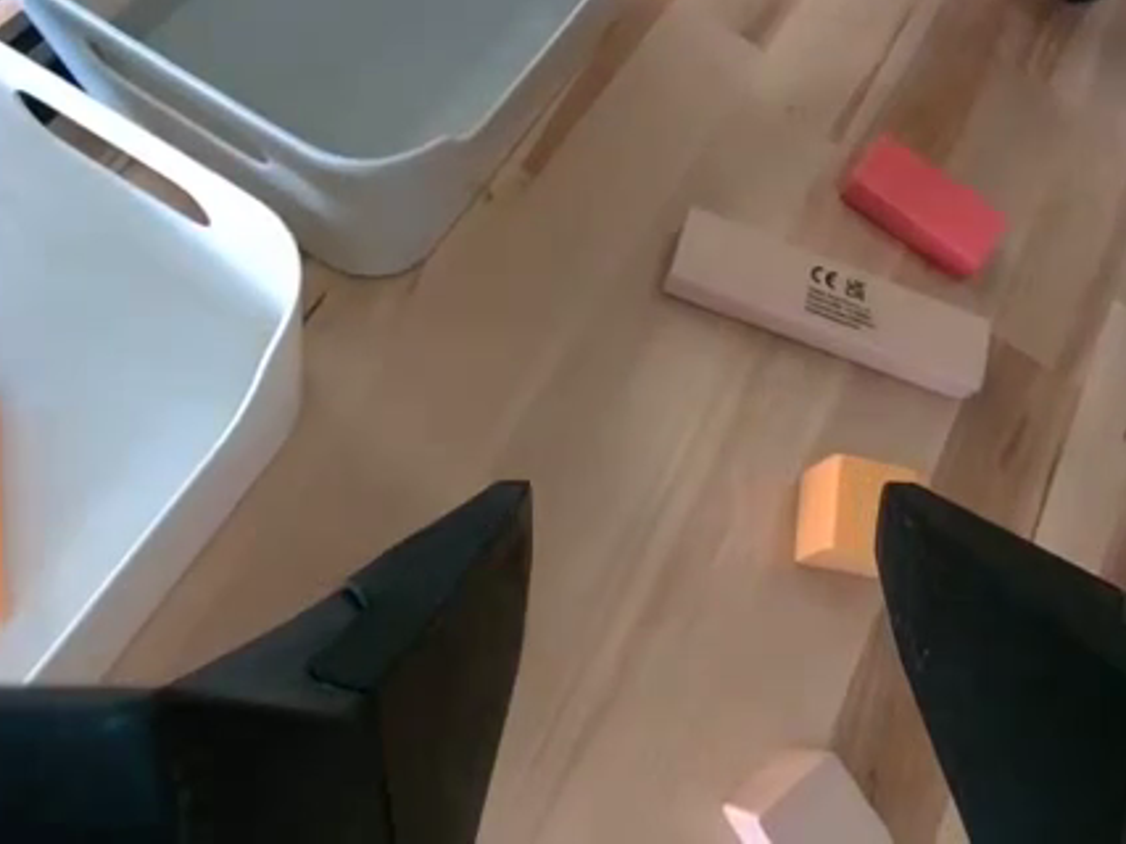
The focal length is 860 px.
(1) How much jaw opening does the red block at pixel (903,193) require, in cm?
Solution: approx. 3.1 centimeters
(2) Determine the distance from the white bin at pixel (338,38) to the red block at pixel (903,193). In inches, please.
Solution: approx. 8.5 inches
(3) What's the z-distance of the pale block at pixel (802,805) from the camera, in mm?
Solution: approx. 226 millimeters
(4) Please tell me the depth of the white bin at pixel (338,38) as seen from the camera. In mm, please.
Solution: approx. 303 millimeters
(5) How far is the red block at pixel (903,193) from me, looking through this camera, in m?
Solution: approx. 0.325 meters
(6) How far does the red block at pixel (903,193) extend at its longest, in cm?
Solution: approx. 6.0 centimeters
